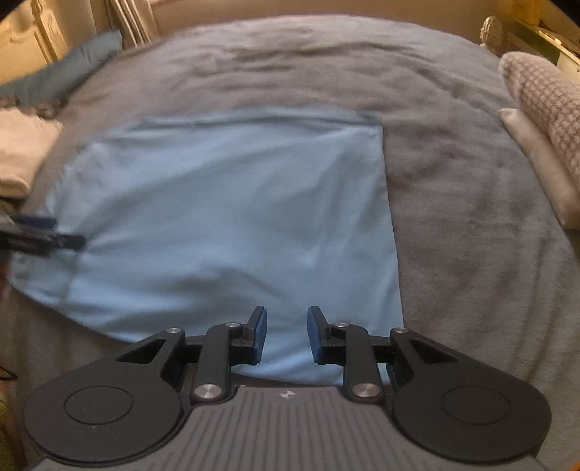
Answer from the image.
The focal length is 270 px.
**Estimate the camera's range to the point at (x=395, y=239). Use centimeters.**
About 21 centimeters

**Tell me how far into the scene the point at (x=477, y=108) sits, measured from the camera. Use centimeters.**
About 31 centimeters

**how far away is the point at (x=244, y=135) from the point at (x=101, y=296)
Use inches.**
About 9 inches

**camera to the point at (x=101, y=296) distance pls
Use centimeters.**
About 21 centimeters

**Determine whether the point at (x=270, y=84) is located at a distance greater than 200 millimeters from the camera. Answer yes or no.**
Yes

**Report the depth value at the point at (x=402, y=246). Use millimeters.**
About 210 millimeters

